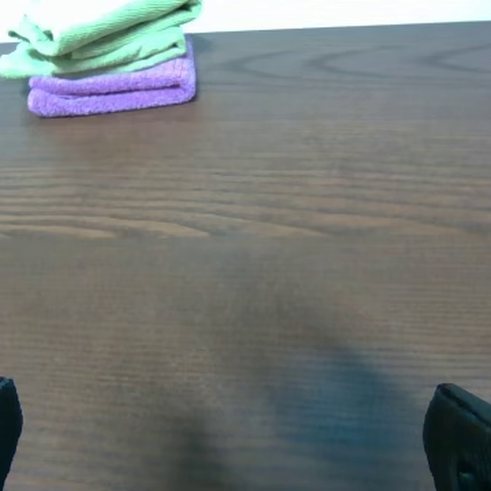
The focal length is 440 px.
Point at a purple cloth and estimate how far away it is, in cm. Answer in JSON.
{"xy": [158, 86], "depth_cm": 40.4}
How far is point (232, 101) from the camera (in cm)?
41.0
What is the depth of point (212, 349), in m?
0.228
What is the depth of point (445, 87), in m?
0.403
